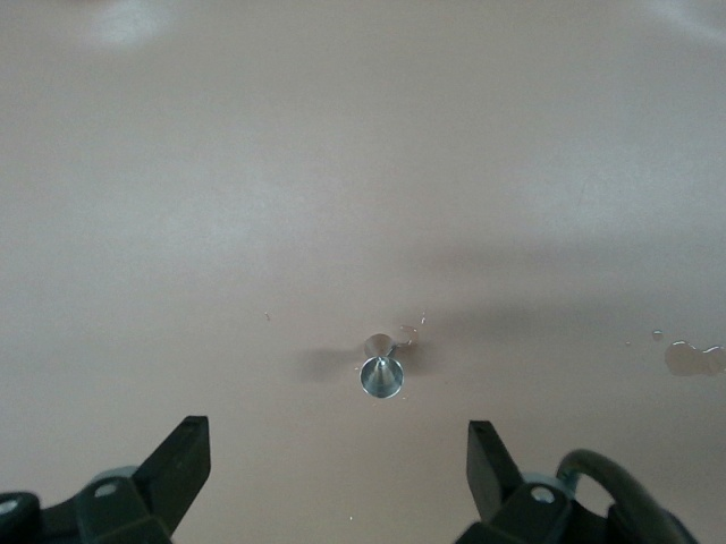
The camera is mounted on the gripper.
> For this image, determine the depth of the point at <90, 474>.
61.6 cm.
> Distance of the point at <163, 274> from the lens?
58.6 cm.
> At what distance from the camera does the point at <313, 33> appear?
55.3 cm.
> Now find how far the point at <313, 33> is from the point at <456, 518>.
68.3 cm.
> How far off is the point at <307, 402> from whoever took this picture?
60.3 cm.
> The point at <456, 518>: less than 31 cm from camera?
No.
